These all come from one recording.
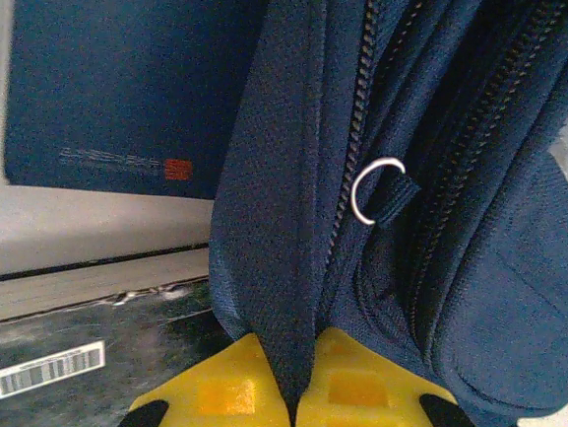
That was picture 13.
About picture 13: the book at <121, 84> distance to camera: 9 cm
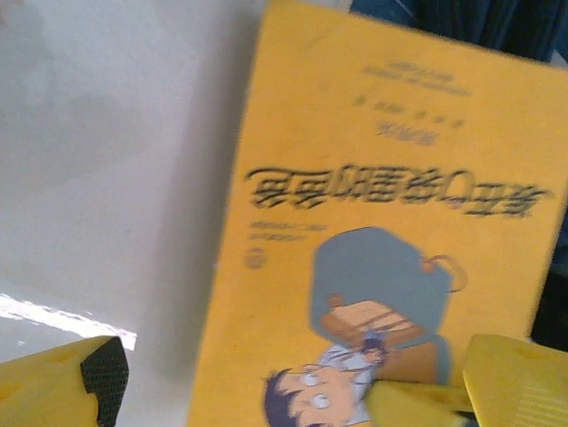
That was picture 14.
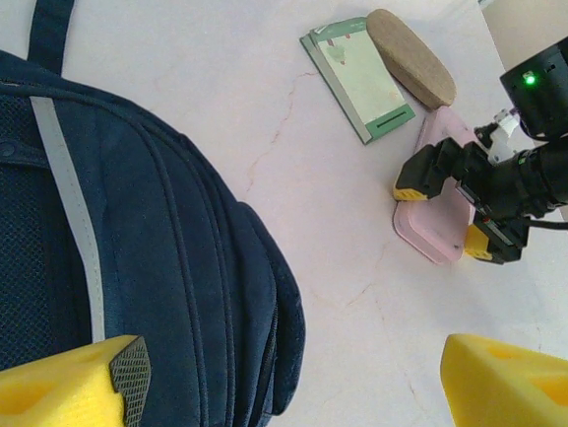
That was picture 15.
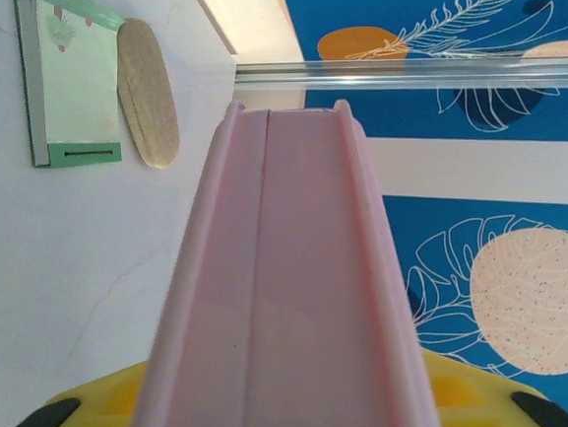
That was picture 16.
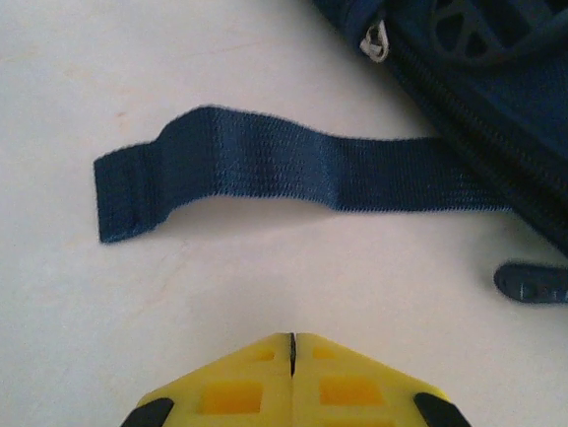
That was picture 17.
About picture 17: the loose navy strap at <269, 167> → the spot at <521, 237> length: 9 cm
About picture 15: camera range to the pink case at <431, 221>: 43 cm
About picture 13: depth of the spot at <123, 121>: 9 cm
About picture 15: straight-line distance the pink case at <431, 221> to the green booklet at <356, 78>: 19 cm
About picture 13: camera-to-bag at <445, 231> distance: 12 cm
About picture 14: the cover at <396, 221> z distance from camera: 16 cm
